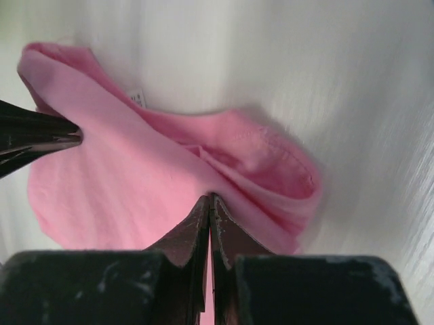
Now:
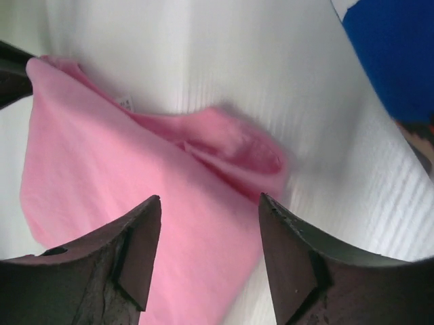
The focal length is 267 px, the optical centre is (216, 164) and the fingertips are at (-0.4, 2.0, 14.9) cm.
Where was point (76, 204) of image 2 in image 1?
[83, 202]
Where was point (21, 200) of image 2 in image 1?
[28, 193]
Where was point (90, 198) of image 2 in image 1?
[97, 198]
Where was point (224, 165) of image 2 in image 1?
[245, 181]
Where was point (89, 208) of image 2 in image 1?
[96, 209]
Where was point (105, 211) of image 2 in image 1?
[111, 214]
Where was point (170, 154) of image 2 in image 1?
[183, 161]
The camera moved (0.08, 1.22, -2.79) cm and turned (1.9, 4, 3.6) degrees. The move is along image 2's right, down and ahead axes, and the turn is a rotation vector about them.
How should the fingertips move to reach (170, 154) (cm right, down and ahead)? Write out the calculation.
In image 1: (183, 161)
Lens distortion: small
With the camera's turn undone = (183, 161) rotated by (-1.9, -4, -3.6) degrees = (164, 173)
Shift in y = 173 - 154 = 19 px
Pixels from centre = 173 - 164 = 9 px
Depth = (focal length · move down - pixels from centre · move ahead) / shift = (267 · 1.22 - 9 · (-2.79)) / 19 = (325.74 - (-25.11)) / 19 = 350.85 / 19 = 18.5 cm
Right of the camera = (x - centre x) · depth / focal length = (170 - 216) · 18.5 / 267 = -3.2 cm
Down from the camera = (y - centre y) · depth / focal length = (154 - 164) · 18.5 / 267 = -0.7 cm
Offset = (right, down, depth) - fingertips = (-3.2, -0.7, 18.5) - (-0.4, 2.0, 14.9) = (-2.8, -2.7, 3.6) cm
Between the fingers? no
